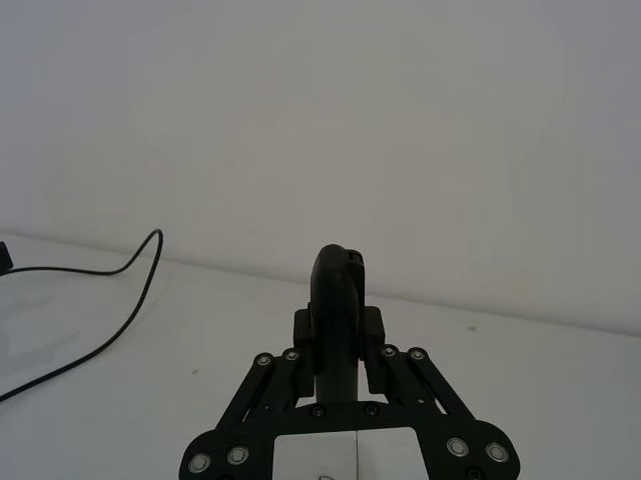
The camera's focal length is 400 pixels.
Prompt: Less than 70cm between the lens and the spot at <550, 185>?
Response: yes

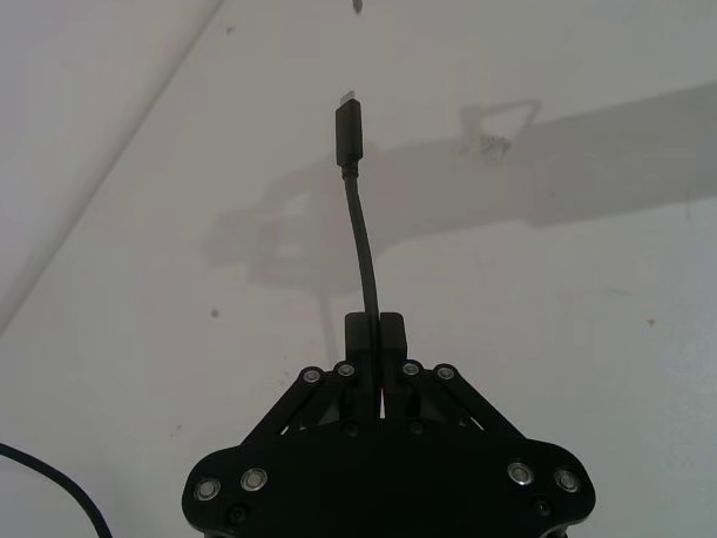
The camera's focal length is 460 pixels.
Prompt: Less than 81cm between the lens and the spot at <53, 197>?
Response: yes

